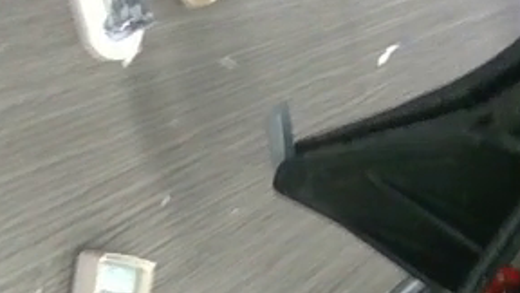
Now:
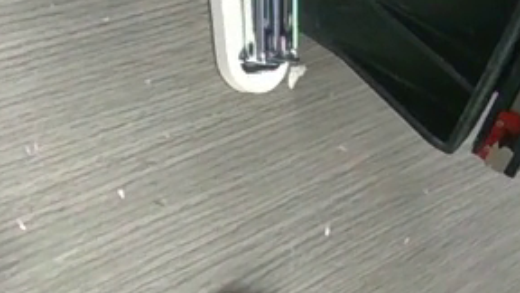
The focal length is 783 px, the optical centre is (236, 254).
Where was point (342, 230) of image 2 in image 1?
[178, 199]
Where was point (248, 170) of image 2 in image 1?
[94, 138]
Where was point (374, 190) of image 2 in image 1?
[204, 164]
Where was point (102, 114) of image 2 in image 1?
out of view
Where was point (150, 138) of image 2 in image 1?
[6, 100]
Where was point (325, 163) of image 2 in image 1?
[161, 136]
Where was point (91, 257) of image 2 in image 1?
out of view
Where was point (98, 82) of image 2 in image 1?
out of view
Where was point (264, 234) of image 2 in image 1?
[111, 198]
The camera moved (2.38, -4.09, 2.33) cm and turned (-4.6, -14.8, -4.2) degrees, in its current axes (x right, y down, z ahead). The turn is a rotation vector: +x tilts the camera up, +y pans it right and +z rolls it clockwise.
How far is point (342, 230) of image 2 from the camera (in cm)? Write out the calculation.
In image 1: (178, 199)
Lens distortion: small
Corrected for the turn = (178, 199) rotated by (4.6, 14.8, 4.2) degrees = (389, 137)
Shift in y = 137 - 230 = -93 px
Pixels from centre = 137 - 254 = -117 px
Depth = (focal length * move down - pixels from centre * move ahead) / shift = (783 * (-4.09) - (-117) * 2.33) / (-93) = (-3202.47 - (-272.61)) / (-93) = -2929.86 / (-93) = 31.5 cm
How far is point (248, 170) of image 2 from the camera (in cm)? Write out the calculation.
In image 1: (94, 138)
Lens distortion: small
Corrected for the turn = (94, 138) rotated by (4.6, 14.8, 4.2) degrees = (308, 72)
Shift in y = 72 - 170 = -98 px
Pixels from centre = 72 - 254 = -182 px
Depth = (focal length * move down - pixels from centre * move ahead) / shift = (783 * (-4.09) - (-182) * 2.33) / (-98) = (-3202.47 - (-424.06)) / (-98) = -2778.41 / (-98) = 28.4 cm
